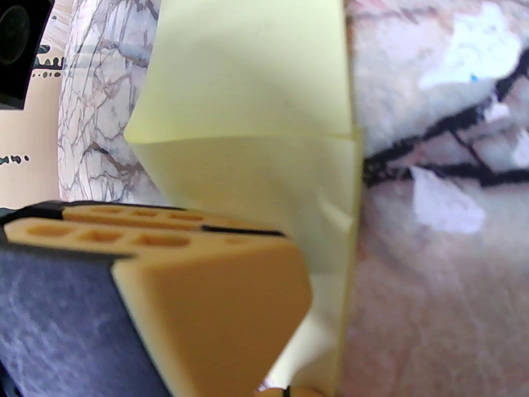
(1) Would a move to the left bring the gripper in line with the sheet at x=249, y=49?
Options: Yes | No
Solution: Yes
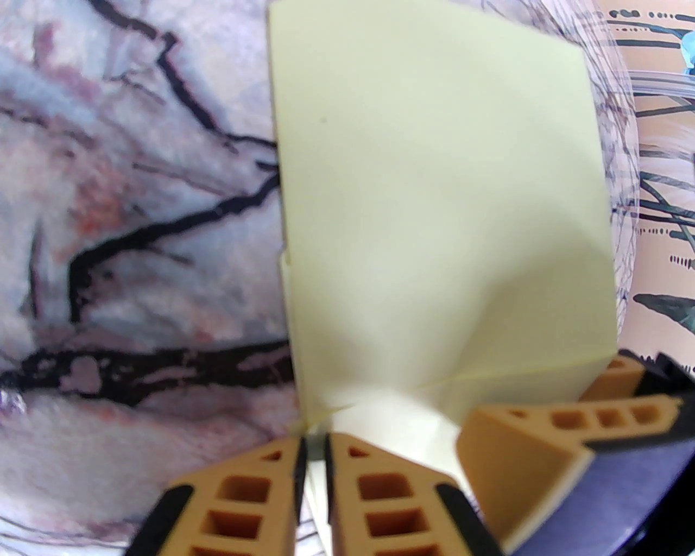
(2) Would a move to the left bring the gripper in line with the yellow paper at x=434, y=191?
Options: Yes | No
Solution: No
